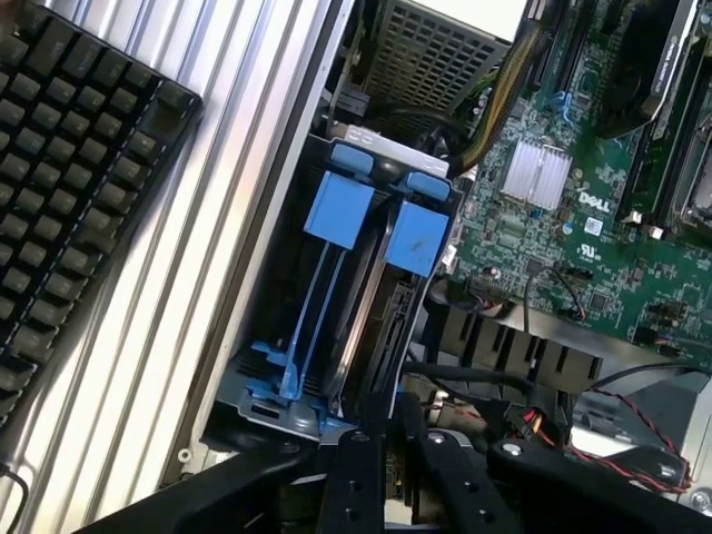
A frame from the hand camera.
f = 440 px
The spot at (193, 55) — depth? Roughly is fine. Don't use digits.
thirty-two centimetres
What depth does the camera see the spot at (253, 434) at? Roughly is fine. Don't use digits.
eighteen centimetres
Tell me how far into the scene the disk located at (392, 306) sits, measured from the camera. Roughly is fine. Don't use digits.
eighteen centimetres
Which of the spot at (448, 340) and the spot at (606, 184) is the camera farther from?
the spot at (606, 184)
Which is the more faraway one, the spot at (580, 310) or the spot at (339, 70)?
the spot at (580, 310)
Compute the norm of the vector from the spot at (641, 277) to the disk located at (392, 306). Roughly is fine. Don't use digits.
twenty-six centimetres
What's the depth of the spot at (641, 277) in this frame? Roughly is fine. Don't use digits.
thirty-four centimetres
